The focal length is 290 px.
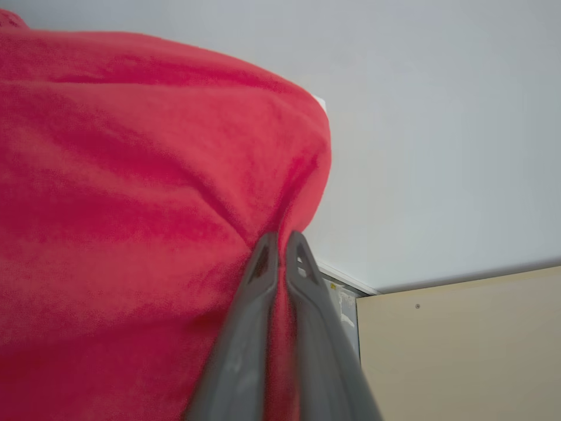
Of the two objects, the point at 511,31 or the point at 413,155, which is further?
the point at 413,155

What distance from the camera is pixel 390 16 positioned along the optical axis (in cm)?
28.0

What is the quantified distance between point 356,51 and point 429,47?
0.239 feet

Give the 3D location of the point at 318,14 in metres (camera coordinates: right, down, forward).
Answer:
(0.036, -0.188, 0.286)

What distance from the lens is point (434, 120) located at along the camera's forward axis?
34.4 cm

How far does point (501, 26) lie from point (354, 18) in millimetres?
141

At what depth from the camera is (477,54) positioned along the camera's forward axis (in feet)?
0.97

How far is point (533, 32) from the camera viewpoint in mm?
265

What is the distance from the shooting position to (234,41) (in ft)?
1.03

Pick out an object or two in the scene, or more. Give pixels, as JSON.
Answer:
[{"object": "beige panel", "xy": [502, 339]}, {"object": "red garment", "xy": [93, 205]}]

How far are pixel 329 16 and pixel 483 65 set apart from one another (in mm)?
171

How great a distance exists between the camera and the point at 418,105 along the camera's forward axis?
341 mm

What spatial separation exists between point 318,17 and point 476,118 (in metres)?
0.21

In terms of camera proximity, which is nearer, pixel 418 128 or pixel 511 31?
pixel 511 31

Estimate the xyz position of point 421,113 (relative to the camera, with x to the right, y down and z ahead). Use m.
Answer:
(0.167, -0.116, 0.345)

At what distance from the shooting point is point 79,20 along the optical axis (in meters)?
0.30

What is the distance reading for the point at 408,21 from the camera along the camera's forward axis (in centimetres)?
28.1
